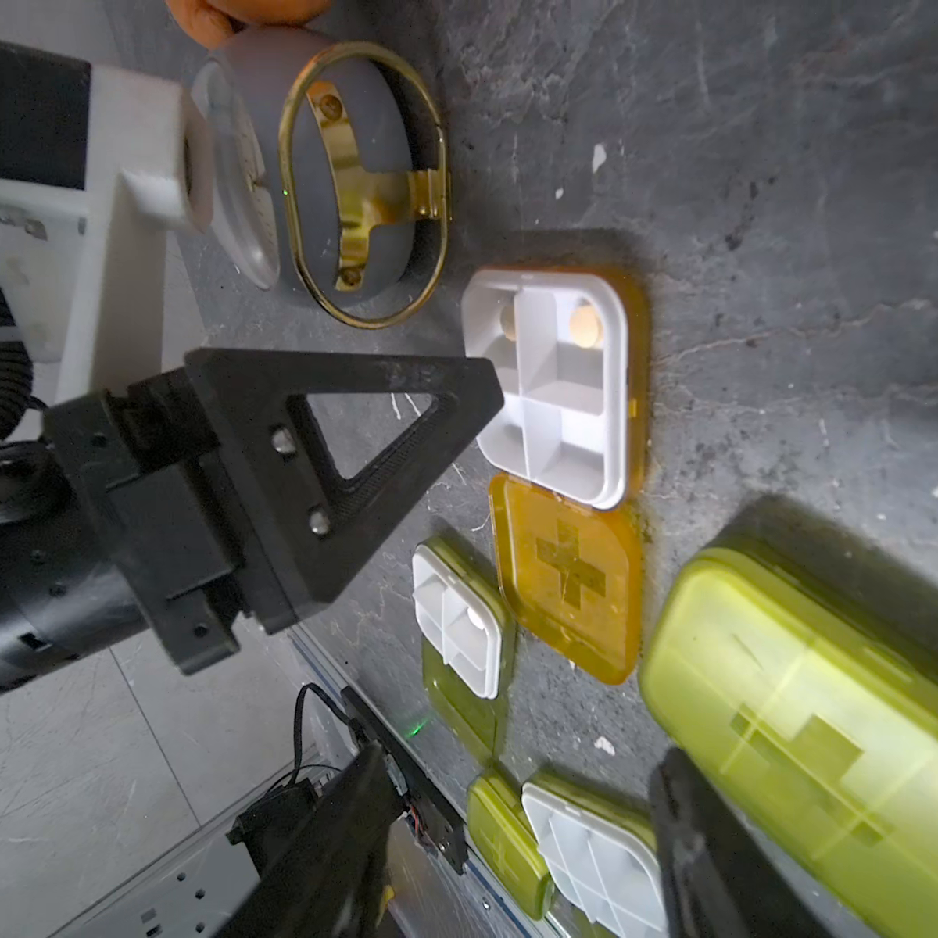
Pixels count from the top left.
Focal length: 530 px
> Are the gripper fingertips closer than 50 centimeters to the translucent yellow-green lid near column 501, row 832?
yes
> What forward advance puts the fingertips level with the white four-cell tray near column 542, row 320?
approx. 9.4 centimeters
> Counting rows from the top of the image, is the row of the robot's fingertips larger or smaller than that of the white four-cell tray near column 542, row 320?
larger
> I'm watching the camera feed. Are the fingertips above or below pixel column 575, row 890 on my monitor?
above
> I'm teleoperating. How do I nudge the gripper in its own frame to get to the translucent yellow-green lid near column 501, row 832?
1.7 centimeters to the left; 23.2 centimeters down; 12.8 centimeters forward
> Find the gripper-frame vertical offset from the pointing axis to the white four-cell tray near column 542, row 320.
5.5 centimeters up
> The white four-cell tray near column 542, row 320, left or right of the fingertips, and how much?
0.3 centimeters to the right
